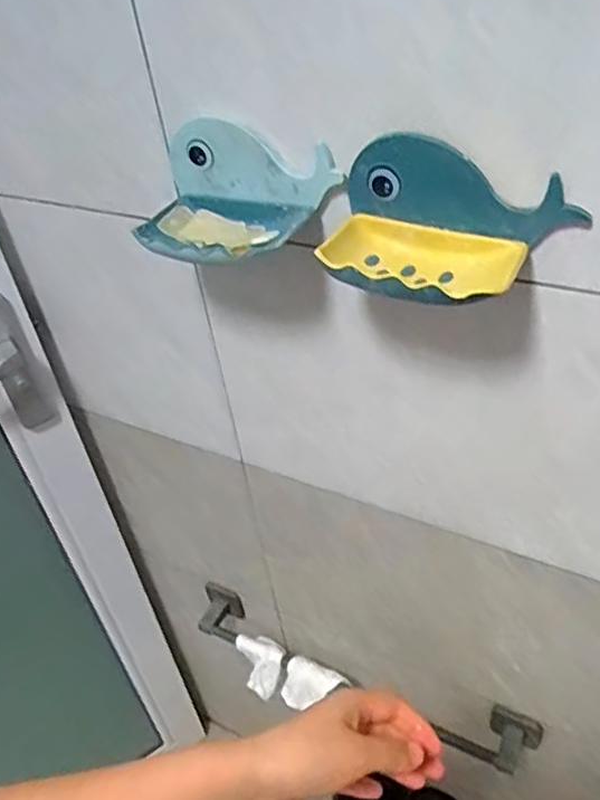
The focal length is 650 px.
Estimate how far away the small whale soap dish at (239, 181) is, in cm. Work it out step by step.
Edges: (133, 235), (344, 179)
Real size: about 16.1 cm
Apparent size = sqrt((344 - 133)^2 + (235 - 179)^2) = 218 px
Depth = focal length * real size / apparent size = 650 * 16.1 / 218 = 48.0 cm
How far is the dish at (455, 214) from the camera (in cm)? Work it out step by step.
Edges: (357, 158), (591, 227)
Real size: about 15.7 cm
Apparent size = sqrt((591 - 357)^2 + (227 - 158)^2) = 244 px
Depth = focal length * real size / apparent size = 650 * 15.7 / 244 = 41.8 cm
